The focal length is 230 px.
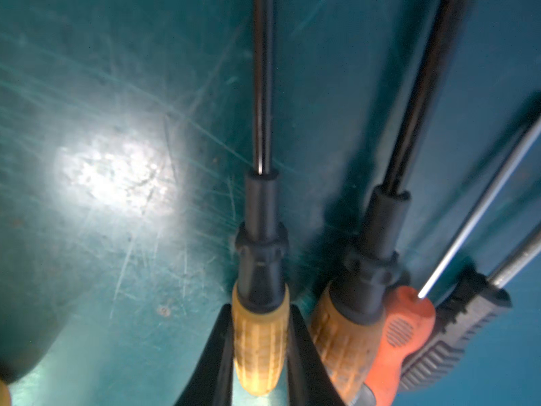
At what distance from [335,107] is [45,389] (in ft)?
0.652

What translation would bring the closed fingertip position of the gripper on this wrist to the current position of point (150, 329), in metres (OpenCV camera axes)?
(-0.046, 0.005, 0.004)

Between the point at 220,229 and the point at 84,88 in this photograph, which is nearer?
the point at 84,88

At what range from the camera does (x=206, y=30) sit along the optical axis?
44 mm

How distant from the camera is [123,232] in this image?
68 millimetres

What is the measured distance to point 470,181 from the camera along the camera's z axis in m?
0.077

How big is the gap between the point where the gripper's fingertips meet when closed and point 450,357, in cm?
8.6

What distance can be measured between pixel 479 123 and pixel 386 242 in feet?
0.128

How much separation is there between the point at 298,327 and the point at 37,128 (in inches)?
3.60

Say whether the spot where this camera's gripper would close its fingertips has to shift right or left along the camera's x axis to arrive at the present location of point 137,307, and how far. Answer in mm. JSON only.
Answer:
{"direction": "left", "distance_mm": 47}

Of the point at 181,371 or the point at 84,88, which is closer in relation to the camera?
the point at 84,88

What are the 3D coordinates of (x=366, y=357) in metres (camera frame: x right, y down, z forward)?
(0.030, 0.046, 0.078)

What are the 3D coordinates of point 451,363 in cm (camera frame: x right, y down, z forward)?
(7.8, 6.5, 10.8)

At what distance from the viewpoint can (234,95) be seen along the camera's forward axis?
0.168 feet

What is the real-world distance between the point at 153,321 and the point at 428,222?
0.115m

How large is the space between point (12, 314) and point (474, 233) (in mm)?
180

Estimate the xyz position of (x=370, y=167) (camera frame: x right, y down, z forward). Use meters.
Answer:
(0.028, -0.010, 0.068)

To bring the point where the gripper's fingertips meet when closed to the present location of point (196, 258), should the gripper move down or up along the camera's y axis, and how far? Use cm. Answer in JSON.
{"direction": "up", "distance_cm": 3.0}

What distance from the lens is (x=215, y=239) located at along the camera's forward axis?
0.075 metres

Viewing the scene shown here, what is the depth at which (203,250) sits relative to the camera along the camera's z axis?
77 millimetres

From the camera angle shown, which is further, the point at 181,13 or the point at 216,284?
the point at 216,284

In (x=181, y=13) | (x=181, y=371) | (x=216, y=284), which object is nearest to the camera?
(x=181, y=13)

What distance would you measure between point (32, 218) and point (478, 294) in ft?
0.504

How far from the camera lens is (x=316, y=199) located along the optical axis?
7.2cm

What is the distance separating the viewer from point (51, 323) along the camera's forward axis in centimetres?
8.8

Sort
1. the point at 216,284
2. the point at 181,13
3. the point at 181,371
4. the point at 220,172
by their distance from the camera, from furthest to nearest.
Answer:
the point at 181,371 > the point at 216,284 > the point at 220,172 > the point at 181,13

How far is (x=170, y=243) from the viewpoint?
0.073 meters
